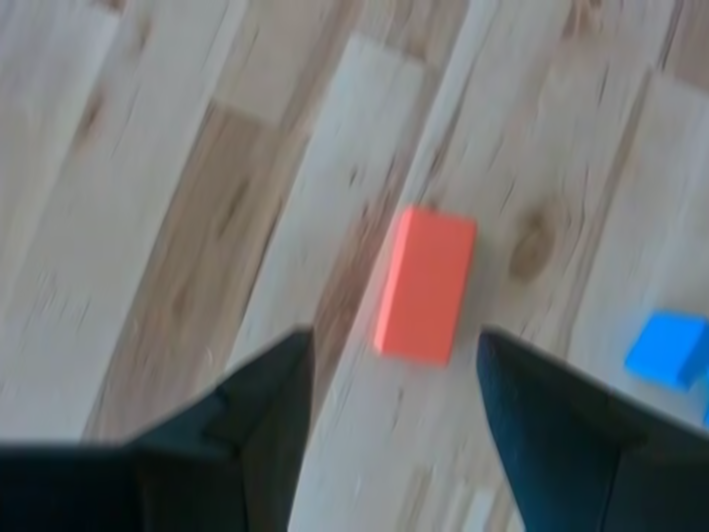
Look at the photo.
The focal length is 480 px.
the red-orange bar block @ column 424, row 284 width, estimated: 3.1 cm
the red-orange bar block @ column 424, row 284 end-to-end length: 5.9 cm
